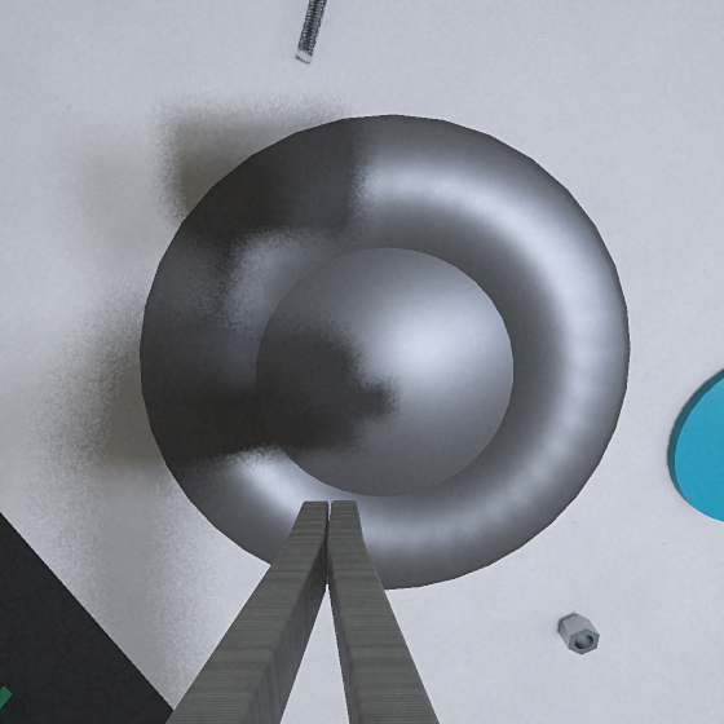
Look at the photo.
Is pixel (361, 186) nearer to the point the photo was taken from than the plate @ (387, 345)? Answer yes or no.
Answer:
yes
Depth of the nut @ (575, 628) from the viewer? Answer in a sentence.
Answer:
The camera sees the nut @ (575, 628) at a depth of 187 millimetres.
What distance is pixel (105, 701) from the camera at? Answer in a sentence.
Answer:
Pixel (105, 701) is at a depth of 1290 millimetres.
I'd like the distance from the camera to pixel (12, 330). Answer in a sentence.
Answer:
In camera coordinates, pixel (12, 330) has a depth of 151 millimetres.
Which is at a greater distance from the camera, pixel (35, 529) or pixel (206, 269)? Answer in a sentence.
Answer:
Comparing pixel (35, 529) with pixel (206, 269), the object at greater depth is pixel (35, 529).
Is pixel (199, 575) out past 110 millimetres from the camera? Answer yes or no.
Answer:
yes
